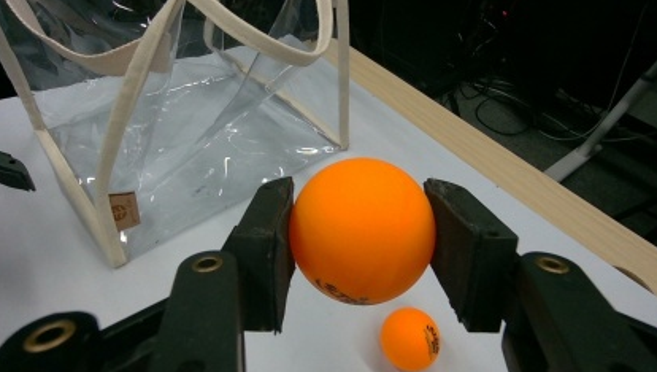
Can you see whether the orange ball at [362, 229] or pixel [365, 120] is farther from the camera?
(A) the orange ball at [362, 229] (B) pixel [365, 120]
B
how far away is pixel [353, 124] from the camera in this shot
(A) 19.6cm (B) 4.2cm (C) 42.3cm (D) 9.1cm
C
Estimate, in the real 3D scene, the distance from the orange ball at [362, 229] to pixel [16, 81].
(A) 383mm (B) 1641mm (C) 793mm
A
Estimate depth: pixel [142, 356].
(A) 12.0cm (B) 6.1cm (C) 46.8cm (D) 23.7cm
B
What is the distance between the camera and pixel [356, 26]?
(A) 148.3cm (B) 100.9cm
A
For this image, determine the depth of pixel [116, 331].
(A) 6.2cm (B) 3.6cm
A
